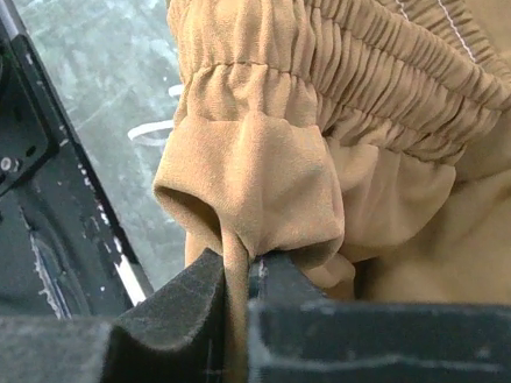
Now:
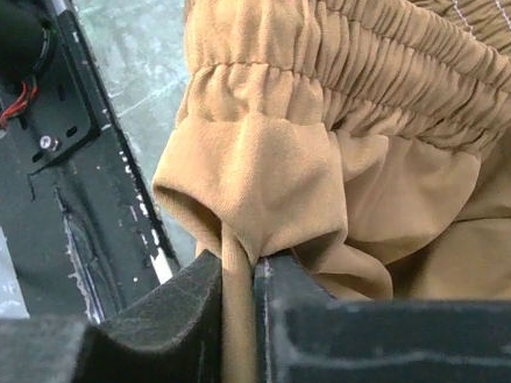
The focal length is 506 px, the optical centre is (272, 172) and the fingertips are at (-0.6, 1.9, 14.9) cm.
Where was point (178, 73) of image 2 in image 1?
[127, 82]
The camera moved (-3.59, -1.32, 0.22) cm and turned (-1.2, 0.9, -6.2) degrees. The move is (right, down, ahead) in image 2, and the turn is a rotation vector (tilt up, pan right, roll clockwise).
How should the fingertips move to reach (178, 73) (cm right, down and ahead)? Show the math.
Same point in image 1: (127, 82)
Lens distortion: small
Without the rotation = (127, 82) rotated by (1.2, -0.9, 6.2) degrees = (129, 55)
Parallax in x = 129 - 178 = -49 px
Pixels from centre = 129 - 272 = -143 px
Depth = (focal length * move right - pixels from centre * move ahead) / parallax = (506 * (-3.59) - (-143) * 0.22) / (-49) = (-1816.54 - (-31.46)) / (-49) = -1785.08 / (-49) = 36.4 cm
Right of the camera = (x - centre x) * depth / focal length = (178 - 272) * 36.4 / 506 = -6.8 cm
Down from the camera = (y - centre y) * depth / focal length = (73 - 172) * 36.4 / 506 = -7.1 cm
From the fingertips = (right, down, depth) - fingertips = (-6.8, -7.1, 36.4) - (-0.6, 1.9, 14.9) = (-6.2, -9.0, 21.5) cm
Would the fingertips close on that exact spot? no
